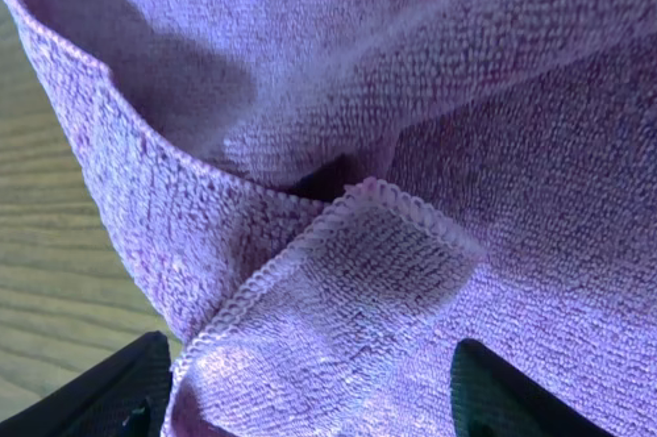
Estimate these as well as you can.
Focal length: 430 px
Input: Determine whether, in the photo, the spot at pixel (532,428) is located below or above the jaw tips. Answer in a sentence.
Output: The spot at pixel (532,428) appears below the jaw tips in the photo.
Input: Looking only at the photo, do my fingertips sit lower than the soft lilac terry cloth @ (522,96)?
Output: Yes.
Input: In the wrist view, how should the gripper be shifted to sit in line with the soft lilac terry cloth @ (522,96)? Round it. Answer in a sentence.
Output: Adjust 2 inches to the right and 2 inches up.
